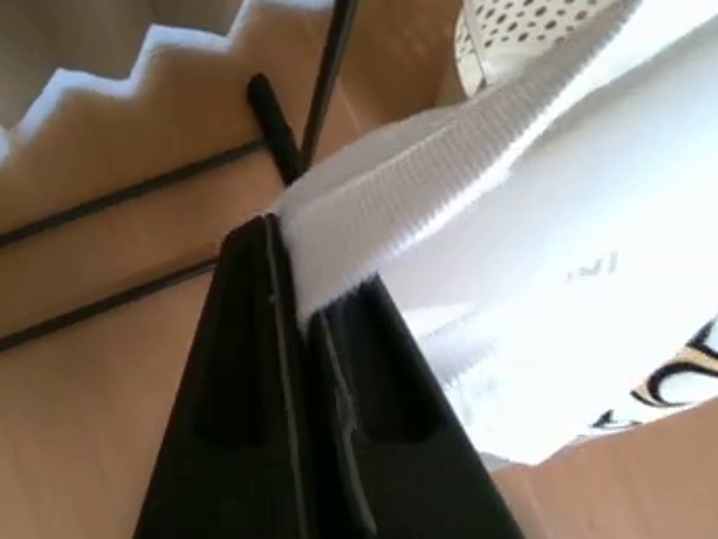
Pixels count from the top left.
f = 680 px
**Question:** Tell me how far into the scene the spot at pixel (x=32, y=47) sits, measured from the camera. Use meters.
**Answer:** 0.949 meters

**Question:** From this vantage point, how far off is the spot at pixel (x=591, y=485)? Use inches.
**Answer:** 42.2 inches

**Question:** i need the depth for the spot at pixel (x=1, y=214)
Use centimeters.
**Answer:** 100.9 centimeters

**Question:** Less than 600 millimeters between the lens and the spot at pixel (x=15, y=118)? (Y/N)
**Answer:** N

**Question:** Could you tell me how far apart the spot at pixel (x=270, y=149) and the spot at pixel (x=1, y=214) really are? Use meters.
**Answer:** 0.452 meters

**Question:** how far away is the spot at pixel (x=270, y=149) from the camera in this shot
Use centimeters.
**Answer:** 110.4 centimeters

